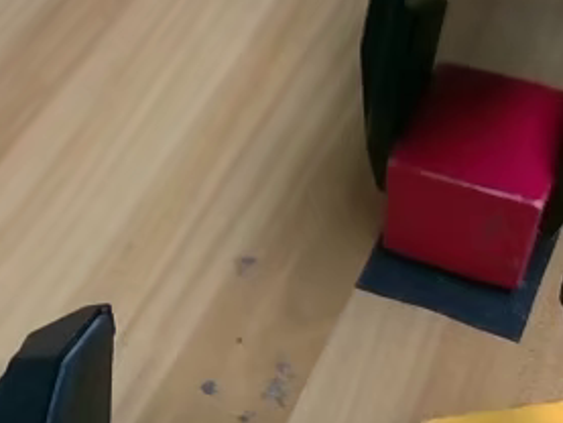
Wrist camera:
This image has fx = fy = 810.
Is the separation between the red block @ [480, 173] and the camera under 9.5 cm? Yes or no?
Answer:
No.
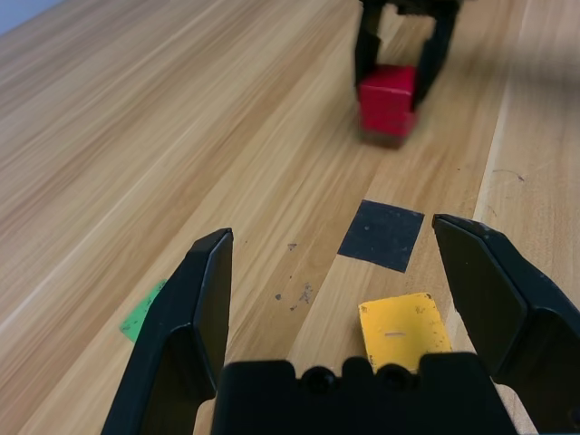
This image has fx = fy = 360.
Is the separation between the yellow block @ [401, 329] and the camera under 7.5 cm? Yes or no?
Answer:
No.
